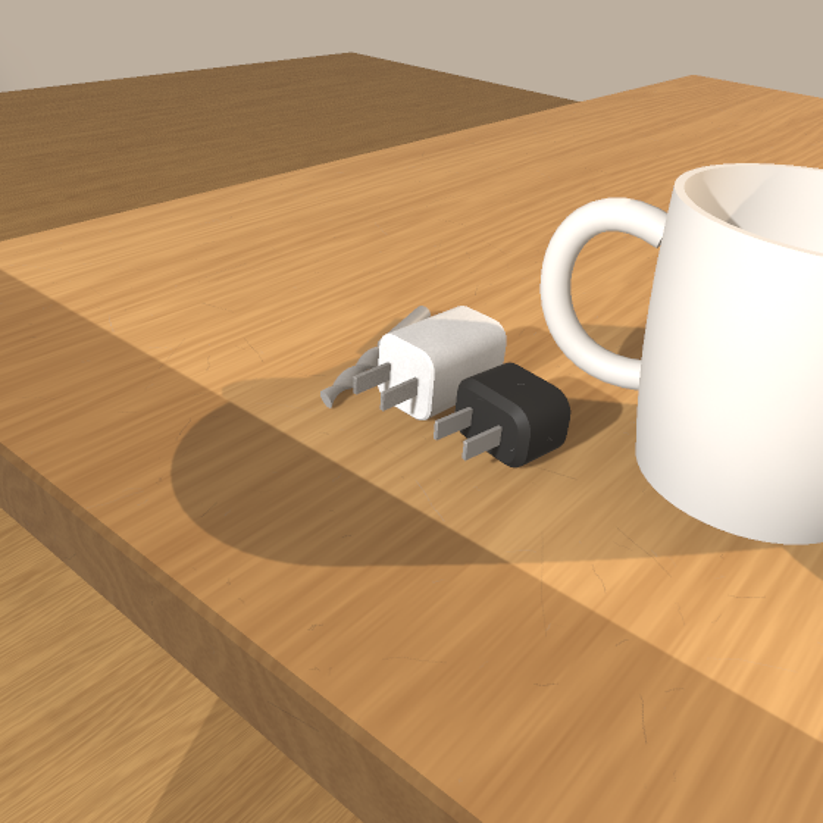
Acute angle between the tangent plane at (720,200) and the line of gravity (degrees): 0
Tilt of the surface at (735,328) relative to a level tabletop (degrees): 88
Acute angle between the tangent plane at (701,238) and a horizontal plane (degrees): 89
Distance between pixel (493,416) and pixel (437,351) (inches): 1.1
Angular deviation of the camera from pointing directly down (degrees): 58
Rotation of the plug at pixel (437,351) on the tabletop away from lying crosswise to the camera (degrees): 45
